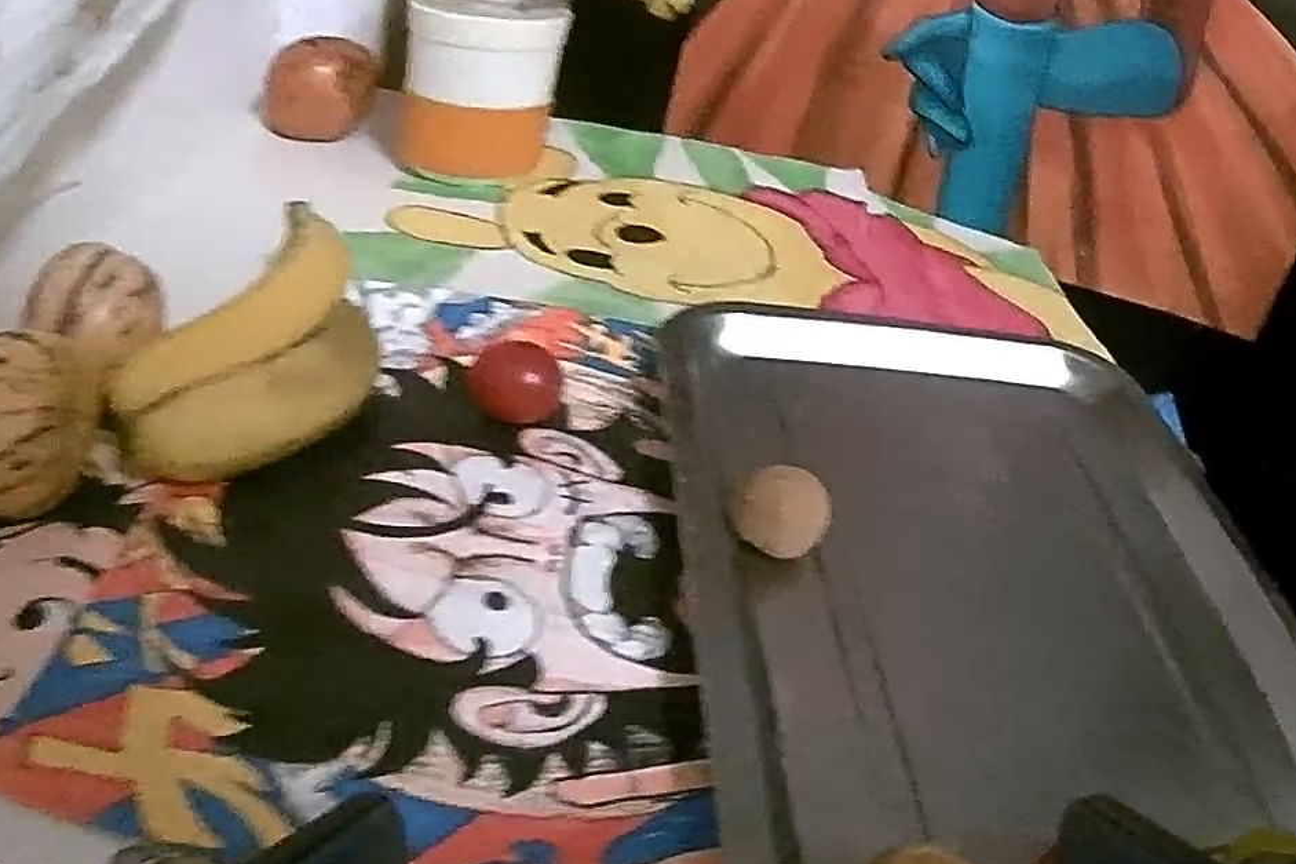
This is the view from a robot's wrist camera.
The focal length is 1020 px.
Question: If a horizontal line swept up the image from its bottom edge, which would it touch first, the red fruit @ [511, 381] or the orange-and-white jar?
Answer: the red fruit

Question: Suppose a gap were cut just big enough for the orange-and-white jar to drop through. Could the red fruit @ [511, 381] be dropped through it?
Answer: yes

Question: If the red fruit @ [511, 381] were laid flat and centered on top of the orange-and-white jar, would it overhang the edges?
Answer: no

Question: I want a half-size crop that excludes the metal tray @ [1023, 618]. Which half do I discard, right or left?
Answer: right

